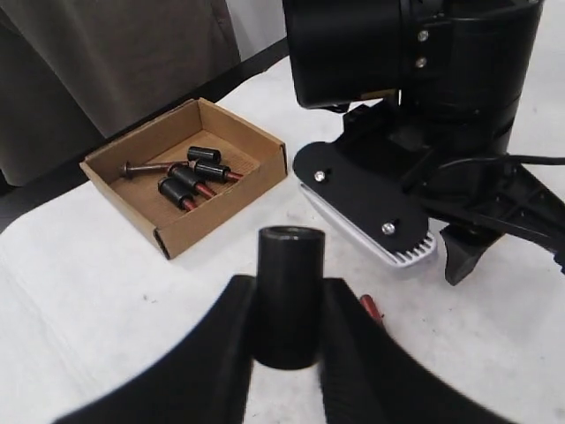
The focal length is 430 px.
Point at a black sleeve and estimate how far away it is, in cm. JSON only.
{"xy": [290, 296], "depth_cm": 11.1}
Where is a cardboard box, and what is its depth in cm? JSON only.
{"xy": [221, 203], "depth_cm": 39.4}
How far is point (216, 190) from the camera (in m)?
0.445
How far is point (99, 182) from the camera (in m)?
0.424
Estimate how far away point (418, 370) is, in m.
0.075
